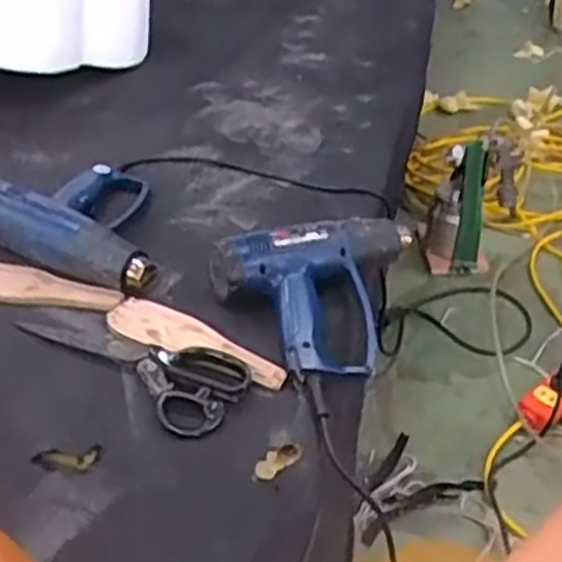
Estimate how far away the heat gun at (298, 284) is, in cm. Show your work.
Edge pixels: (217, 242), (411, 242)
Physical span ≈ 21.4 cm
Apparent span = 411 − 217 = 194 px
Focal length ≈ 810 px
Depth = focal length × physical span ÷ apparent span = 810 × 21.4 ÷ 194 = 89.4 cm
